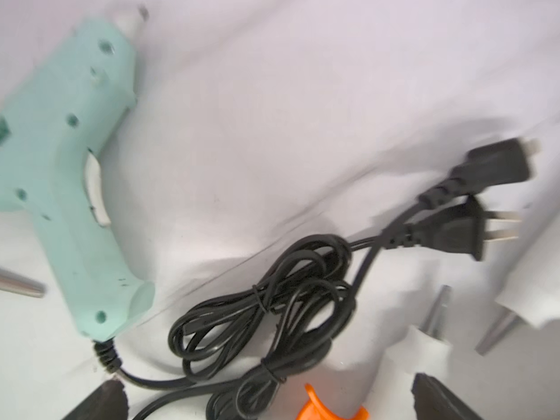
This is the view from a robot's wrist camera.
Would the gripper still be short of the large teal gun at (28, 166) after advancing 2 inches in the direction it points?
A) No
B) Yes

B)

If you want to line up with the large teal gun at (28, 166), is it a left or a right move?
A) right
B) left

B)

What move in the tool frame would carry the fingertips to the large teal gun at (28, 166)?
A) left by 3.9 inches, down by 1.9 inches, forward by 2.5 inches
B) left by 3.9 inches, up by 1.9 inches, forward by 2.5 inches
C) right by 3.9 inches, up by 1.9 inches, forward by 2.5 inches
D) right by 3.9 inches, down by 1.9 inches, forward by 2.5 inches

B)

